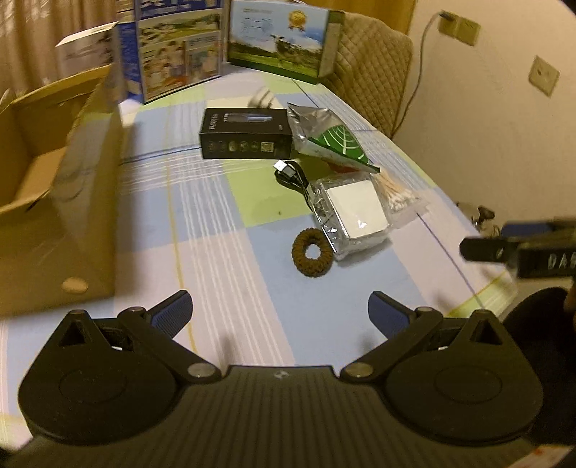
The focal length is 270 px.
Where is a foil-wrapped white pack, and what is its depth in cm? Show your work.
Position in the image: (355, 212)
Endpoints: (339, 174), (365, 248)
Size in pixels = √((365 − 339)² + (248 − 174)²) = 78 px
Real size ≈ 8.0 cm
Distance from the camera = focal length × real size ÷ size in pixels = 270 × 8.0 ÷ 78 = 27.7 cm
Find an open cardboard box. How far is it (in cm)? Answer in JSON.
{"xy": [61, 202], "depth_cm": 13.3}
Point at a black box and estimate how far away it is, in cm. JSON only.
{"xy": [245, 135], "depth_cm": 34.2}
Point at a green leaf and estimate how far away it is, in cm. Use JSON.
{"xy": [331, 140], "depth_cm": 26.9}
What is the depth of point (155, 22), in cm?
36.0
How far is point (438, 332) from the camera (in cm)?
7.7
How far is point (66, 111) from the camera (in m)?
0.312
